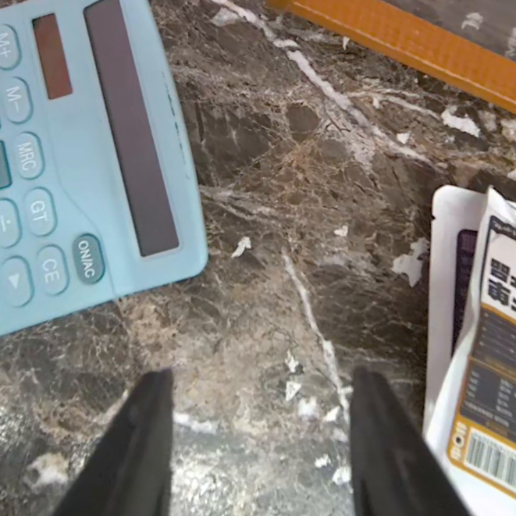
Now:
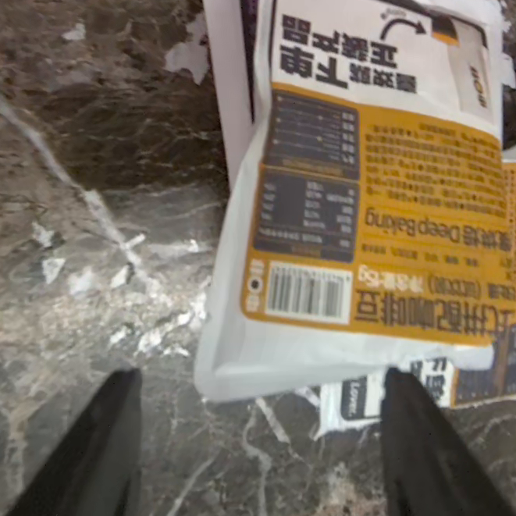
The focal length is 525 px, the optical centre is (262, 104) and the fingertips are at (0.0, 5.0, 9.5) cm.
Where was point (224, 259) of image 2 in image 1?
[439, 413]
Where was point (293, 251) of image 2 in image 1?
[487, 426]
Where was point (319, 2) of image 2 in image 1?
out of view
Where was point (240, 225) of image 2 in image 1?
[451, 393]
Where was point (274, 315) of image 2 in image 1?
[470, 467]
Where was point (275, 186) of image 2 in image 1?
[478, 374]
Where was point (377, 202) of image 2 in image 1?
out of view
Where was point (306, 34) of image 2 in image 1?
[506, 275]
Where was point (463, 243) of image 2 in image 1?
out of view
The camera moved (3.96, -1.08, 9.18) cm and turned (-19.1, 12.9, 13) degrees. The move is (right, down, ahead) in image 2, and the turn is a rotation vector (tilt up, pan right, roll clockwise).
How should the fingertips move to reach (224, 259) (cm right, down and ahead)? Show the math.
Same point in image 1: (439, 413)
Lens distortion: small
Without the rotation = (439, 413) rotated by (19.1, -12.9, -13) degrees = (339, 174)
Shift in x = 339 - 224 = 115 px
Pixels from centre = 339 - 262 = 77 px
Depth = (focal length · move right - pixels from centre · move ahead) / shift = (525 · 3.96 - 77 · 9.18) / 115 = (2079 - 706.86) / 115 = 1372.14 / 115 = 11.9 cm
Right of the camera ≈ -0.9 cm
Down from the camera ≈ 3.3 cm
From the fingertips = (right, down, depth) - fingertips = (-0.9, 3.3, 11.9) - (0.0, 5.0, 9.5) = (-0.9, -1.7, 2.4) cm
Between the fingers? no
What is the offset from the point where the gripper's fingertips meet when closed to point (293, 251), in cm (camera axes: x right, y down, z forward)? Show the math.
Same point in image 1: (487, 426)
Lens distortion: small
Without the rotation = (487, 426) rotated by (19.1, -12.9, -13) degrees = (377, 173)
Shift in x = 377 - 293 = 84 px
Pixels from centre = 377 - 262 = 115 px
Depth = (focal length · move right - pixels from centre · move ahead) / shift = (525 · 3.96 - 115 · 9.18) / 84 = (2079 - 1055.7) / 84 = 1023.3 / 84 = 12.2 cm
Right of the camera ≈ 0.7 cm
Down from the camera ≈ 3.2 cm
From the fingertips = (right, down, depth) - fingertips = (0.7, 3.2, 12.2) - (0.0, 5.0, 9.5) = (0.7, -1.8, 2.7) cm
Between the fingers? no
